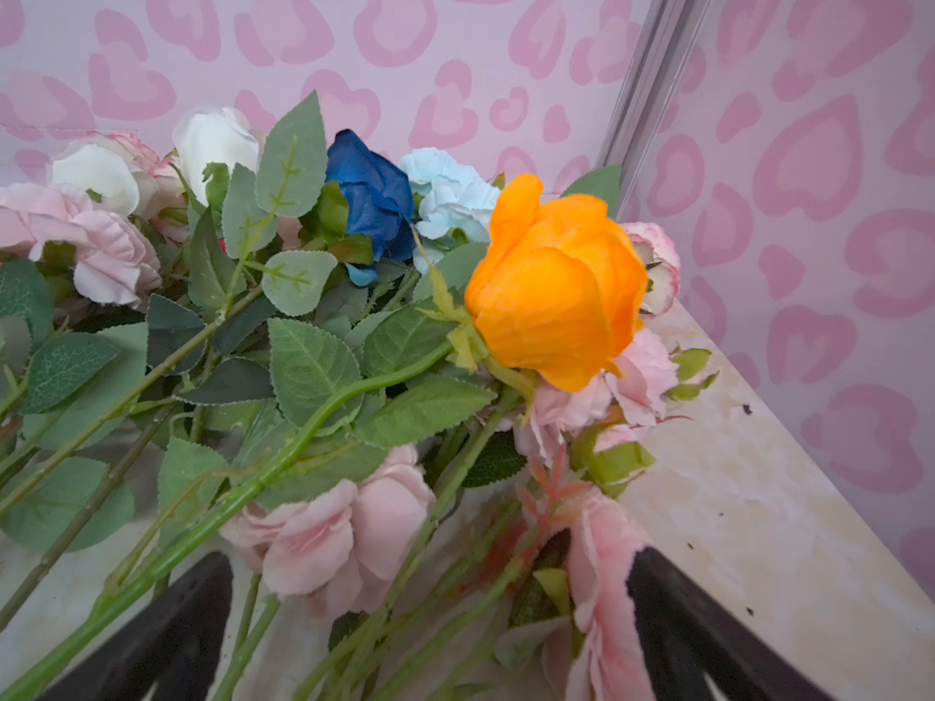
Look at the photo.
[INFO] distance from fingertips to the orange flower: 0.081 m
[INFO] left/right shift for the dark blue bloom @ (374, 184): 0.023 m to the left
[INFO] end effector to the green stem @ (179, 550) axial: 0.030 m
[INFO] fingertips to the dark blue bloom @ (374, 184) along approach axis: 0.143 m
[INFO] the green stem @ (179, 550) side-to-side offset: 0.082 m to the left
